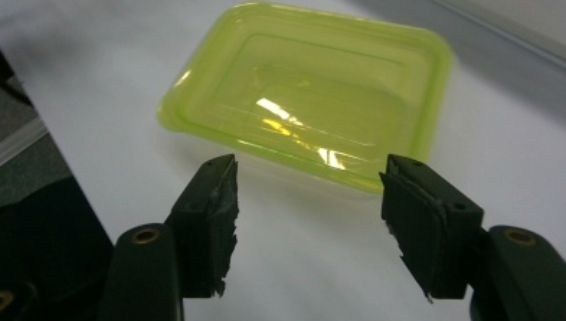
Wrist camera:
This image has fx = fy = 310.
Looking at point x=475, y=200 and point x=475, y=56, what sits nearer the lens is point x=475, y=200.
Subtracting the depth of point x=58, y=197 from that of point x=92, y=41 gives -6.8 cm.
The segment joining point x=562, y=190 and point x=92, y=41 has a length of 38.9 cm.
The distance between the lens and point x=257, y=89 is 24.7 cm.
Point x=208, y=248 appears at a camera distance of 7.3 cm.
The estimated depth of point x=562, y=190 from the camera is 18.6 cm.
